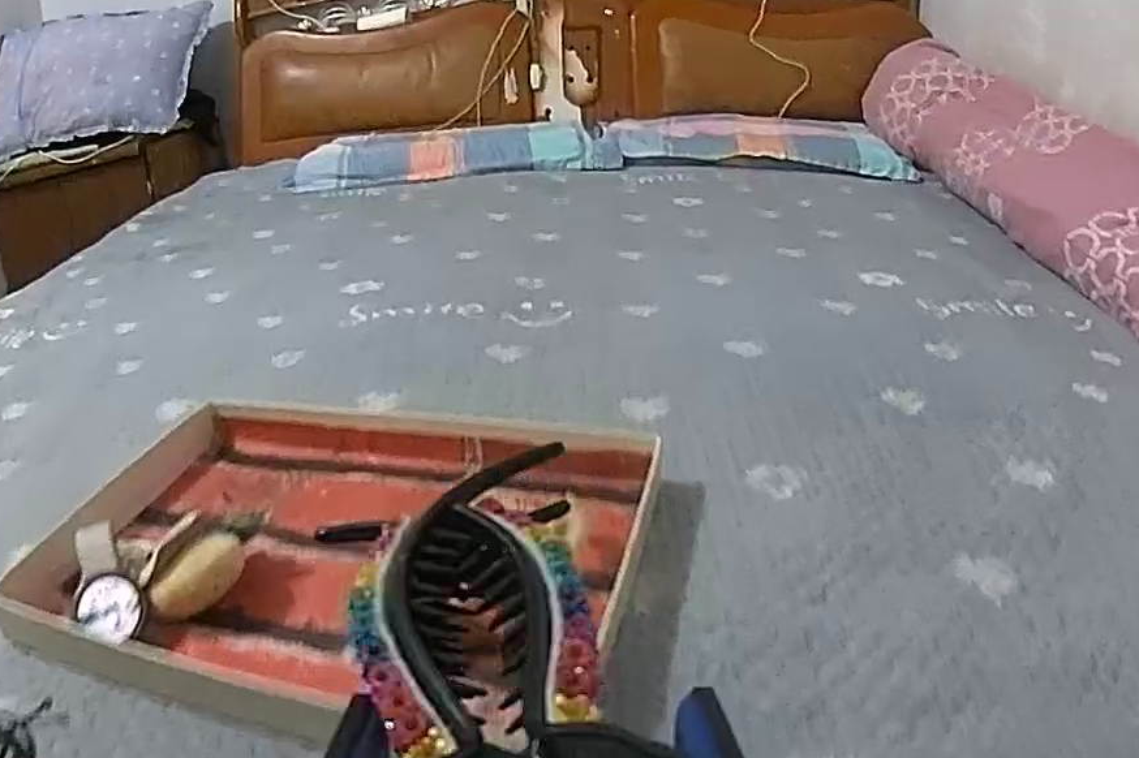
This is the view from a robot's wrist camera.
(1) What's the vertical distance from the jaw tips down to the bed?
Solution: 0.153 m
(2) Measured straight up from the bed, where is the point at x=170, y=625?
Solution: 0.000 m
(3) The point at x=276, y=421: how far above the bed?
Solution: 0.021 m
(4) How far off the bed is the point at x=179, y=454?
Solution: 0.015 m
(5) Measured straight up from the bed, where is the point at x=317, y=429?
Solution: 0.017 m
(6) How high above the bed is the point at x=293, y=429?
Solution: 0.016 m
